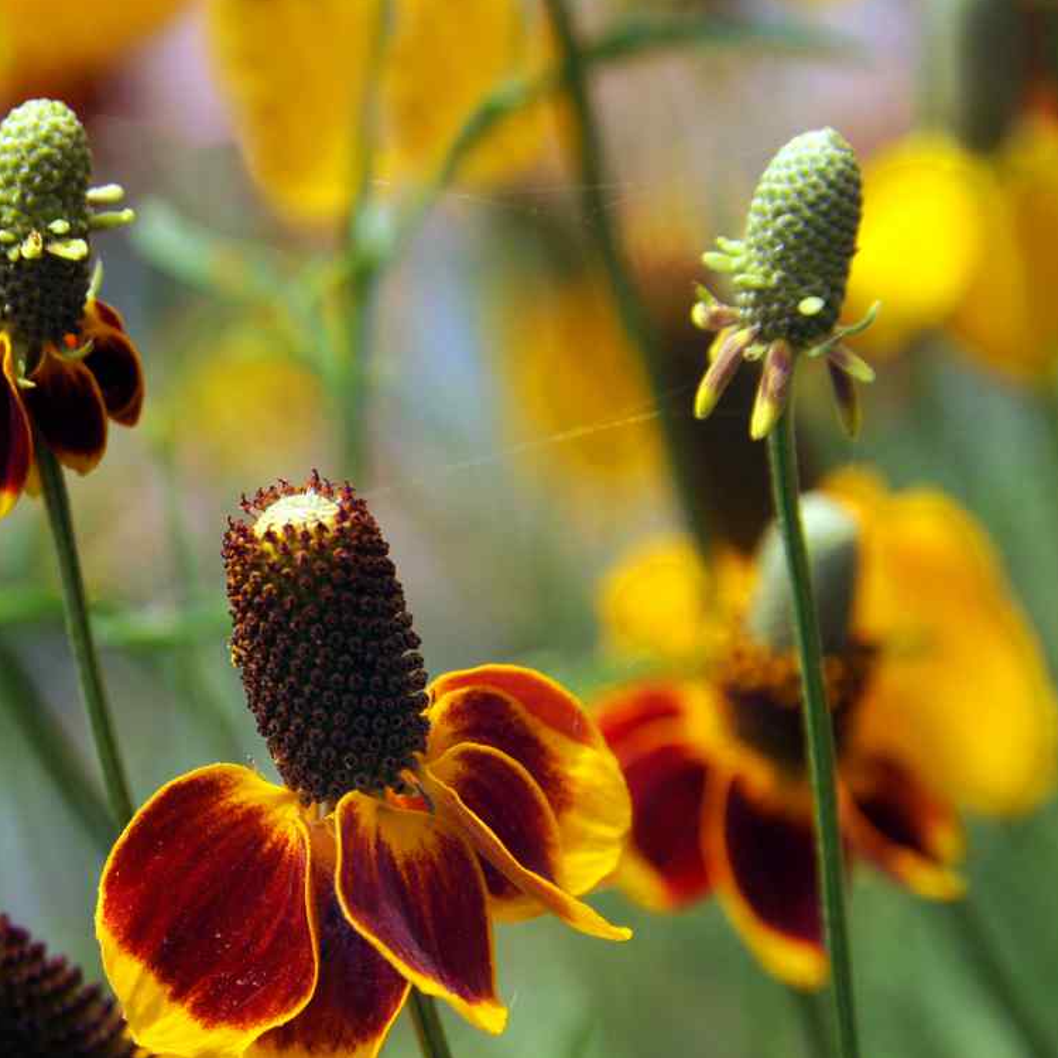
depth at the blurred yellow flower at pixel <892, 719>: 0.313 m
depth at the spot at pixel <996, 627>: 0.321 m
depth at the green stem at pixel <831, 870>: 0.196 m
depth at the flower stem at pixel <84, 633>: 0.198 m
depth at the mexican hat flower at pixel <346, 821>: 0.203 m
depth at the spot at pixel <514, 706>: 0.210 m
